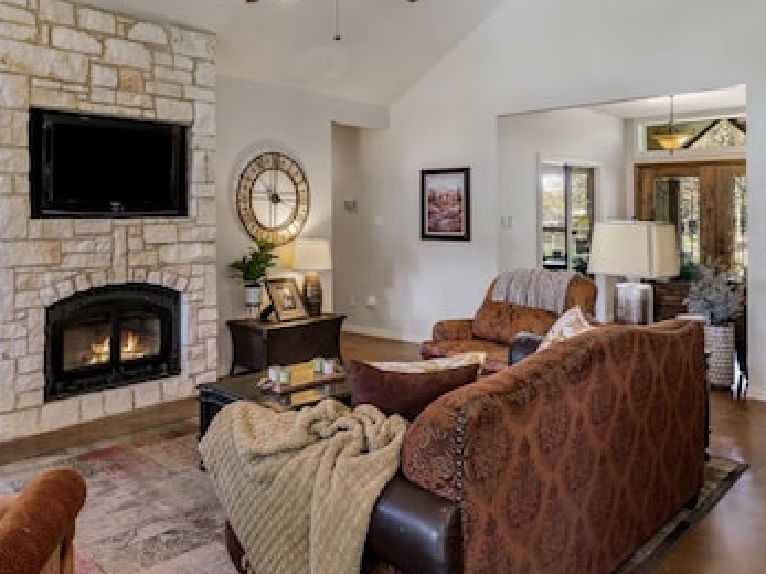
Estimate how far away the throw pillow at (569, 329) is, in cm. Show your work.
Edges: (536, 350), (594, 325)
True size ≈ 33.3 cm
Size in pixels = √((594 − 536)² + (350 − 325)²) = 63 px
Focal length ≈ 670 px
Distance = focal length × true size ÷ size in pixels = 670 × 33.3 ÷ 63 = 354.1 cm
